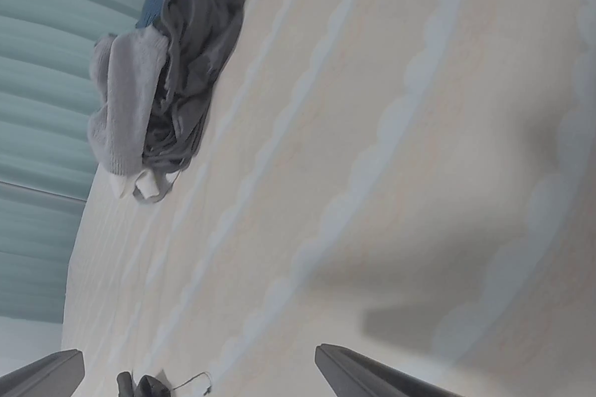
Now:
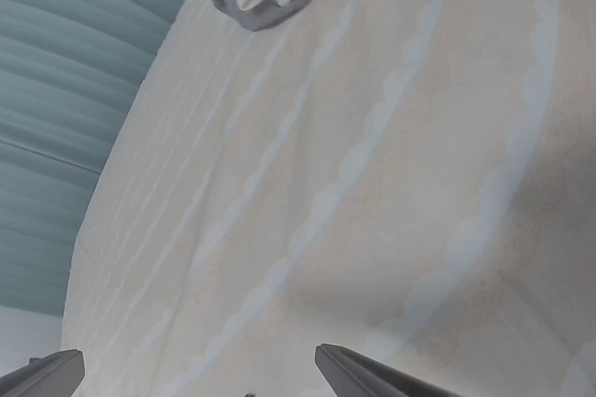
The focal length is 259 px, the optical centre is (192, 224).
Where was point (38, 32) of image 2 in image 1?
[13, 79]
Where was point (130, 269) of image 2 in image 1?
[91, 335]
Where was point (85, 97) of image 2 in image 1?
[65, 135]
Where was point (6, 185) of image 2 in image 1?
[3, 216]
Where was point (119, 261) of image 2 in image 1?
[87, 322]
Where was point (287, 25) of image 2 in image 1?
[152, 212]
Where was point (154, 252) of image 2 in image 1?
[99, 335]
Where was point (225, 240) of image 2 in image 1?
[117, 357]
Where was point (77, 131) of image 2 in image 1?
[61, 166]
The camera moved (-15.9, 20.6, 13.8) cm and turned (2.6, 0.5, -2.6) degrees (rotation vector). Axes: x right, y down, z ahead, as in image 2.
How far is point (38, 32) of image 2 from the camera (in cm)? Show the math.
In image 1: (13, 79)
Lens distortion: too large to triangulate
Depth ≈ 102.3 cm
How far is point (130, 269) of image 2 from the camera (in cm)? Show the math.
In image 1: (91, 335)
Lens distortion: too large to triangulate
Depth ≈ 41.8 cm
